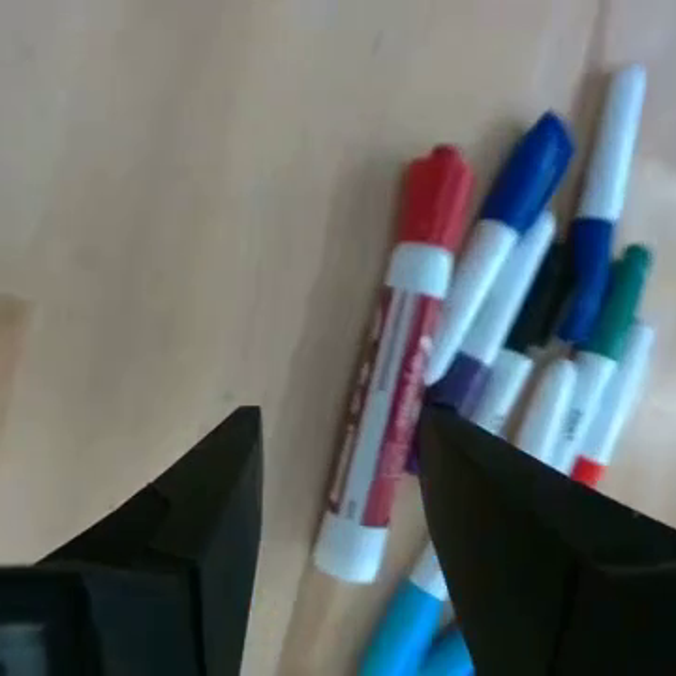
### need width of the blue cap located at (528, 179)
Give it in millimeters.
16 mm

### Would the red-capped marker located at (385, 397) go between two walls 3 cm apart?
yes

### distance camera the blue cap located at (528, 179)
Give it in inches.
6.9 in

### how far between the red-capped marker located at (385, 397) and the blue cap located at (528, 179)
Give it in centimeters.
7.5 cm

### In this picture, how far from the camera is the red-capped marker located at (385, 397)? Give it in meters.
0.163 m

